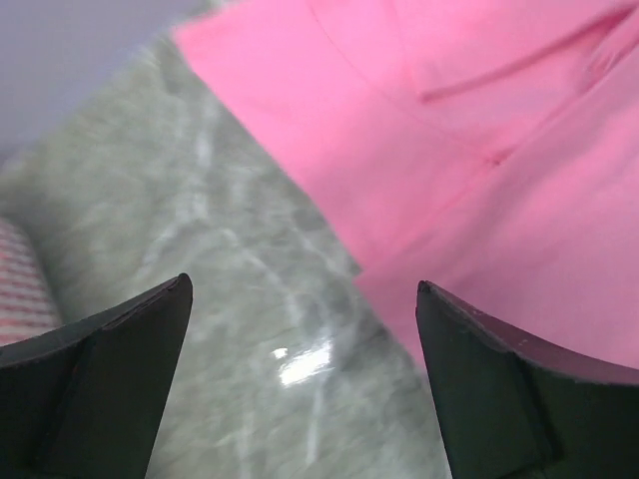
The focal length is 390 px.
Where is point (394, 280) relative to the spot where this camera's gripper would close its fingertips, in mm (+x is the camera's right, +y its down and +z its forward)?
(51, 5, 83)

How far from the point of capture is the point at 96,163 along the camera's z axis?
0.320m

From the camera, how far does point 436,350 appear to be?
12.3 centimetres

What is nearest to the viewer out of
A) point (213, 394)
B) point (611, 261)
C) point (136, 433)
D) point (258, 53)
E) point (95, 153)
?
point (136, 433)

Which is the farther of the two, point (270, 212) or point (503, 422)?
point (270, 212)

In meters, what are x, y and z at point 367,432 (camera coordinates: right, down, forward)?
(0.029, 0.111, 0.225)

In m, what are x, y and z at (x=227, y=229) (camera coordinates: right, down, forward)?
(-0.064, -0.009, 0.274)

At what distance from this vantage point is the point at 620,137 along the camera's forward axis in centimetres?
19.9

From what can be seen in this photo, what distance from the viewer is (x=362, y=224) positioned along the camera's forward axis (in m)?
0.241

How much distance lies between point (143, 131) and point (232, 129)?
0.081 meters

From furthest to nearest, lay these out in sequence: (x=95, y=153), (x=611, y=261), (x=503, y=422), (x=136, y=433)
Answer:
(x=95, y=153)
(x=611, y=261)
(x=136, y=433)
(x=503, y=422)

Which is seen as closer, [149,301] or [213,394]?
[149,301]

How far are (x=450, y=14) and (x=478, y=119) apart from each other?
73 mm

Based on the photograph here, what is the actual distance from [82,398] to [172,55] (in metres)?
0.303

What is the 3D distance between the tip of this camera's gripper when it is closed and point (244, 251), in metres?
0.126

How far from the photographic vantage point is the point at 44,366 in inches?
2.79

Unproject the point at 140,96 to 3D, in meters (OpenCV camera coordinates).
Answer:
(-0.145, -0.119, 0.317)

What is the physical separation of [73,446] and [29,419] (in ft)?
0.055

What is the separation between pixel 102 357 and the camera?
3.51 inches

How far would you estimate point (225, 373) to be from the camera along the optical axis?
0.258 m

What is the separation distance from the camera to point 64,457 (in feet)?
0.255

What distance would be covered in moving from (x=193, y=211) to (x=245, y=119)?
7.6 centimetres

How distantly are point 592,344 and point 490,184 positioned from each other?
98mm

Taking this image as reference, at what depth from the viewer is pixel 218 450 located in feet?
0.824

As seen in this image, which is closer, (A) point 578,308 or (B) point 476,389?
(B) point 476,389

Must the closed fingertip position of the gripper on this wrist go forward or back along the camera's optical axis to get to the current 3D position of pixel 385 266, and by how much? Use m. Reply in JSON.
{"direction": "forward", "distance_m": 0.086}

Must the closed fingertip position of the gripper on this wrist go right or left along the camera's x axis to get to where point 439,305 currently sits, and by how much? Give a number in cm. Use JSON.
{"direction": "right", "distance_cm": 4.3}
